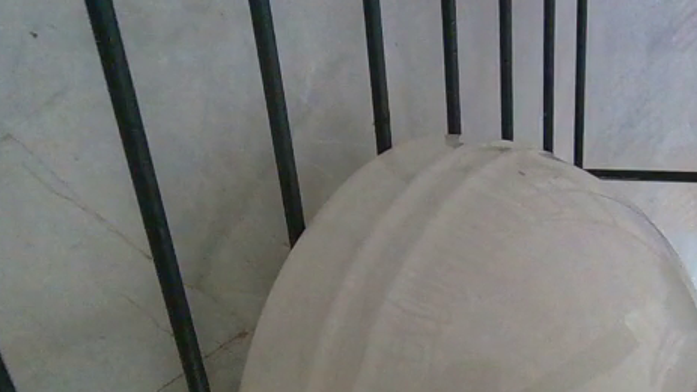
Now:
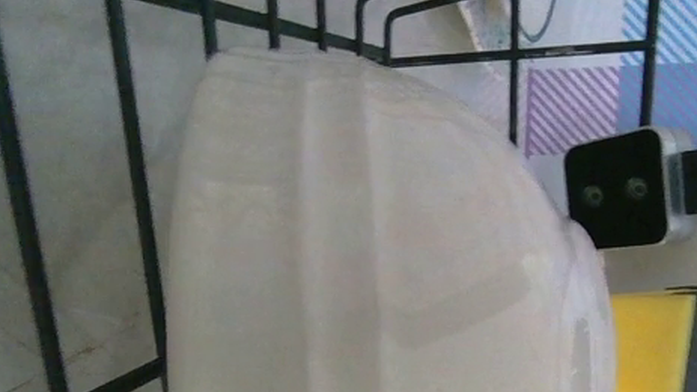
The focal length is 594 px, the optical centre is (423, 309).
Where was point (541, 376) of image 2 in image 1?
moved
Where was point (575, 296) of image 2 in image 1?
moved
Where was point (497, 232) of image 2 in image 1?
moved
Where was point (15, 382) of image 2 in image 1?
[170, 375]
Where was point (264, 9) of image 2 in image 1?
out of view
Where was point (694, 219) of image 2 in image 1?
out of view
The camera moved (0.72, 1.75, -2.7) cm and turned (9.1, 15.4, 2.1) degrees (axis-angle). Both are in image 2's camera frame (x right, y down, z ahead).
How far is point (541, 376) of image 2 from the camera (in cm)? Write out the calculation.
In image 1: it moved, so can't triangulate
Estimated depth: about 7.7 cm
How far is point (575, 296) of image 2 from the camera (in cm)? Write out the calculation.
In image 1: it moved, so can't triangulate
Estimated depth: about 8.6 cm
